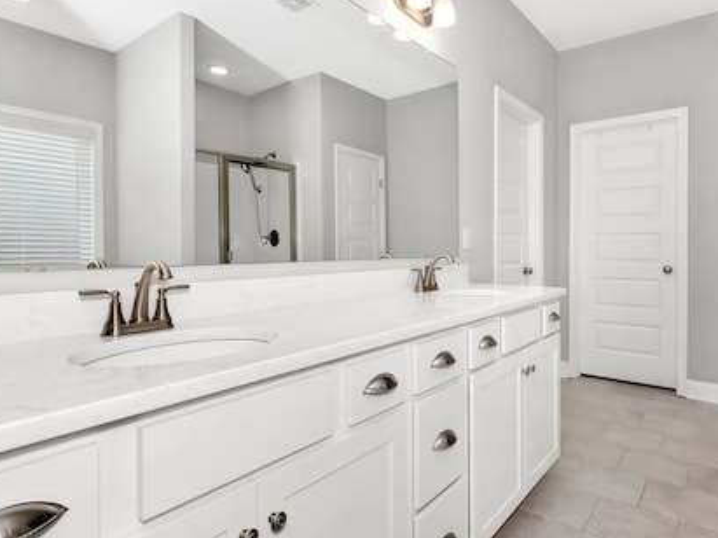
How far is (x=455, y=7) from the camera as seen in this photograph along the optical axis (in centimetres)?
232

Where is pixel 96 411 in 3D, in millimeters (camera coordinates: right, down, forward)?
(-320, 176, 610)

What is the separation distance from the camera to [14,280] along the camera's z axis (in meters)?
1.03

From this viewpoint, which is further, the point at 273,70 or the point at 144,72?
the point at 273,70

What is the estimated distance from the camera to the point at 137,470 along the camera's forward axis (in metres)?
0.67

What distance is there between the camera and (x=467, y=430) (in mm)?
1354

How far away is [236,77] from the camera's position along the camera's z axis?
1.36 meters

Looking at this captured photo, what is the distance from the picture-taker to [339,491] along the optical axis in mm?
950

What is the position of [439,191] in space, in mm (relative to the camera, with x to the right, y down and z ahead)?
(395, -375, 2141)

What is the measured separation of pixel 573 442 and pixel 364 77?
2.14 metres

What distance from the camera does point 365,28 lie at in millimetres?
1800

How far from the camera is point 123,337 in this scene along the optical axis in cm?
106

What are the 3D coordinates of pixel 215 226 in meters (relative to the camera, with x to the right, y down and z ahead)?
(-0.40, -0.12, 1.34)

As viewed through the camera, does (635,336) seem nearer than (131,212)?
No

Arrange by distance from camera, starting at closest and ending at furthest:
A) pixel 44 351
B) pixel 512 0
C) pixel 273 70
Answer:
pixel 44 351 < pixel 273 70 < pixel 512 0

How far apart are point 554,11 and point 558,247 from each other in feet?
5.65

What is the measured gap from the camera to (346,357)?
96 centimetres

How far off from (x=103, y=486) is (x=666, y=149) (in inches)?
146

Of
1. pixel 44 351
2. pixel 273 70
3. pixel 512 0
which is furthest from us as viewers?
pixel 512 0

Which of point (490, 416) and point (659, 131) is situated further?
point (659, 131)

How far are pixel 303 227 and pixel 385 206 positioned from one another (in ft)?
1.50

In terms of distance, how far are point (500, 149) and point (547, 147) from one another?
31.8 inches

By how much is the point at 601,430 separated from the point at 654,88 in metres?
2.42
